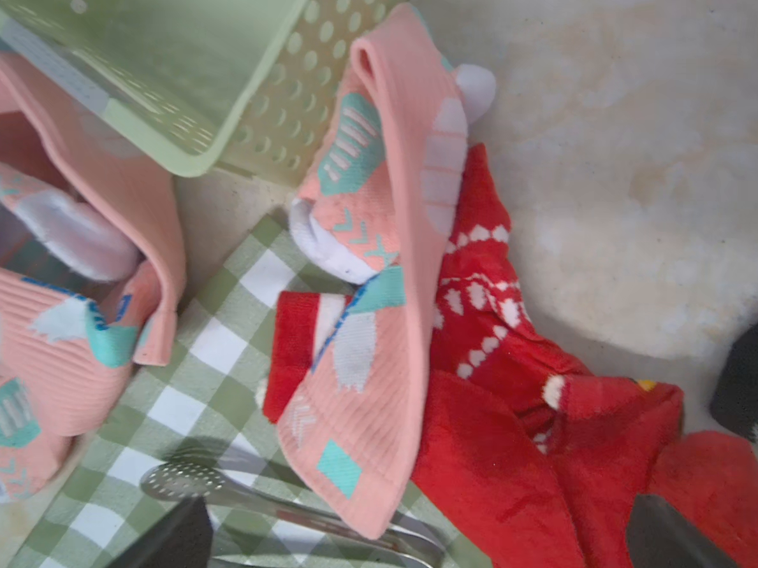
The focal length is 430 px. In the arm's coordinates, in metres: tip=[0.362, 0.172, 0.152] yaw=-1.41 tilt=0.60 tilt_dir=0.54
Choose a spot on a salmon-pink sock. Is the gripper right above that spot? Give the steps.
Salmon-pink sock: at (388, 265)
Going straight down, the gripper lands at: (479, 404)
Error right in the image ≈ -0.048 m
Error up in the image ≈ 0.058 m
Image right, in the arm's axes = (cos(yaw), sin(yaw)) = (cos(-1.41), sin(-1.41)) = (0.160, -0.987)
Image up, in the arm's axes = (-sin(yaw), cos(yaw)) = (0.987, 0.160)
Move = error right × image right + error up × image up = -0.048 × (0.160, -0.987) + 0.058 × (0.987, 0.160) = (0.050, 0.057) m
New position = tip + move = (0.362, 0.172) + (0.050, 0.057) = (0.412, 0.229) m
Length of the move = √(0.050² + 0.057²) = 0.076 m
Lined up (within 0.02 m)? 0.076 ≥ 0.02, so no
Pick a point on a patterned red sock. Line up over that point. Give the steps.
Patterned red sock: at (481, 277)
Going straight down, the gripper lands at: (479, 404)
Error right in the image ≈ -0.002 m
Error up in the image ≈ 0.053 m
Image right, in the arm's axes = (cos(yaw), sin(yaw)) = (cos(-1.41), sin(-1.41)) = (0.160, -0.987)
Image up, in the arm's axes = (-sin(yaw), cos(yaw)) = (0.987, 0.160)
Move = error right × image right + error up × image up = -0.002 × (0.160, -0.987) + 0.053 × (0.987, 0.160) = (0.052, 0.010) m
New position = tip + move = (0.362, 0.172) + (0.052, 0.010) = (0.414, 0.182) m
Length of the move = √(0.052² + 0.010²) = 0.053 m
Lined up before the move (within 0.02 m)? 0.053 ≥ 0.02, so no
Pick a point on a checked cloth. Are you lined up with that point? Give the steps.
Checked cloth: at (190, 383)
Going straight down, the gripper lands at: (479, 404)
Error right in the image ≈ -0.170 m
Error up in the image ≈ -0.004 m
Image right, in the arm's axes = (cos(yaw), sin(yaw)) = (cos(-1.41), sin(-1.41)) = (0.160, -0.987)
Image up, in the arm's axes = (-sin(yaw), cos(yaw)) = (0.987, 0.160)
Move = error right × image right + error up × image up = -0.170 × (0.160, -0.987) + (-0.004) × (0.987, 0.160) = (-0.031, 0.167) m
New position = tip + move = (0.362, 0.172) + (-0.031, 0.167) = (0.331, 0.339) m
Length of the move = √((-0.031)² + 0.167²) = 0.170 m
Lined up (within 0.02 m)? 0.170 ≥ 0.02, so no
